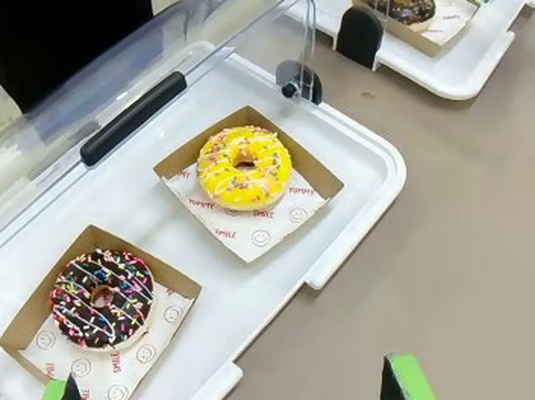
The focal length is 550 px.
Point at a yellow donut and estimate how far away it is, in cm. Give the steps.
Position in the image: (244, 162)
Endpoints: (197, 168), (291, 168)
Span in the image = 291 - 197 = 94 px
True span ≈ 9.2 cm
Depth = focal length · true span / span in the image = 550 · 9.2 / 94 = 53.8 cm
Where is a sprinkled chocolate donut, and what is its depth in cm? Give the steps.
Position in the image: (102, 288)
Endpoints: (95, 347), (107, 250)
Span in the image = √((107 - 95)² + (347 - 250)²) = 98 px
True span ≈ 8.7 cm
Depth = focal length · true span / span in the image = 550 · 8.7 / 98 = 48.8 cm
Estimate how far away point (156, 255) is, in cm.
52.2
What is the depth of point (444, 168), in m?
0.562
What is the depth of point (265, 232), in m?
0.527
